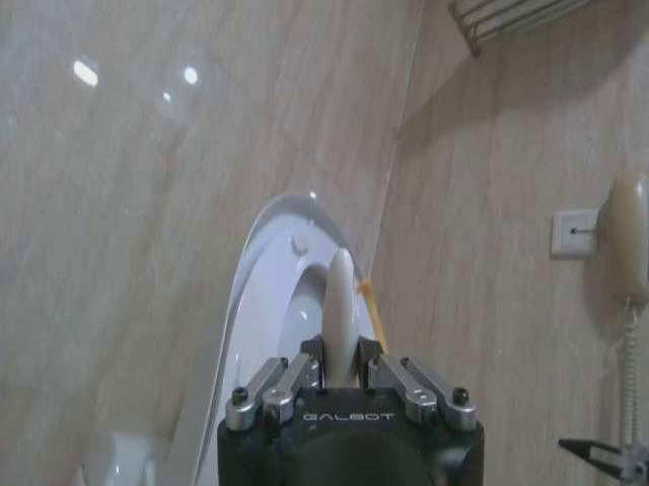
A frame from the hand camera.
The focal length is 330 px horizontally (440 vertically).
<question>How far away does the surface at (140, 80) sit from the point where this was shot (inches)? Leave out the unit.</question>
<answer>25.8</answer>
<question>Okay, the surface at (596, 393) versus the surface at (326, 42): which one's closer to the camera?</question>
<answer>surface at (596, 393)</answer>
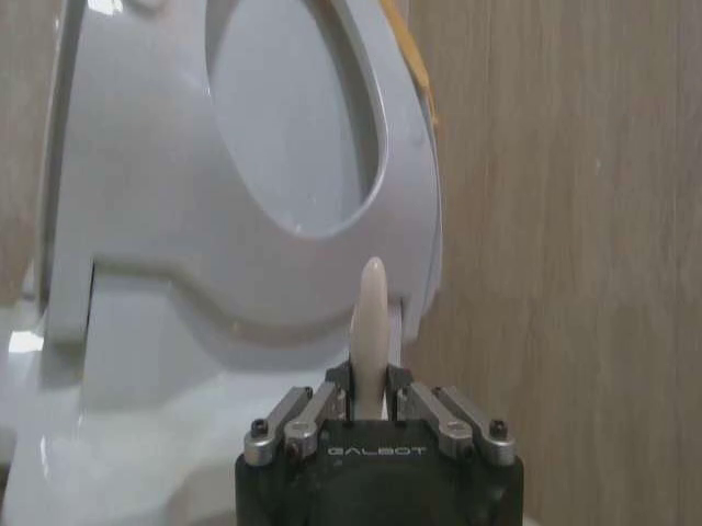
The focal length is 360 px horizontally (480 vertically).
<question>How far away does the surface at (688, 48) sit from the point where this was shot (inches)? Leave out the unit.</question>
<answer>19.6</answer>
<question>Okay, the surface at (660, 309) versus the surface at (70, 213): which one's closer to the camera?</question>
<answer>surface at (70, 213)</answer>
